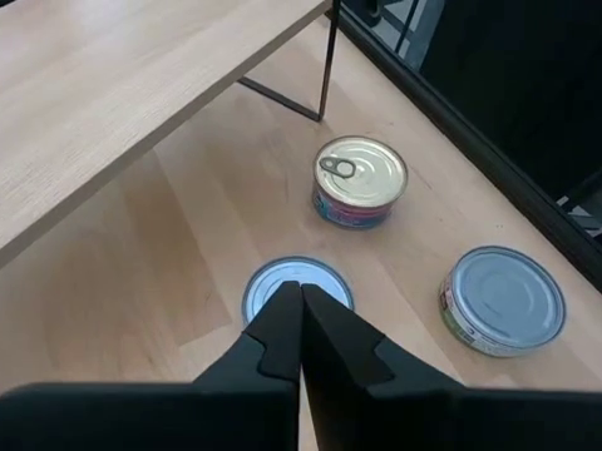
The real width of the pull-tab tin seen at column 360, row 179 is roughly 7.9 centimeters.
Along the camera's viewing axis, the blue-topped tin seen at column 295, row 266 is 32.2 centimeters out.
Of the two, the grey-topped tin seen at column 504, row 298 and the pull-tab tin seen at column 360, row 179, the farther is the pull-tab tin.
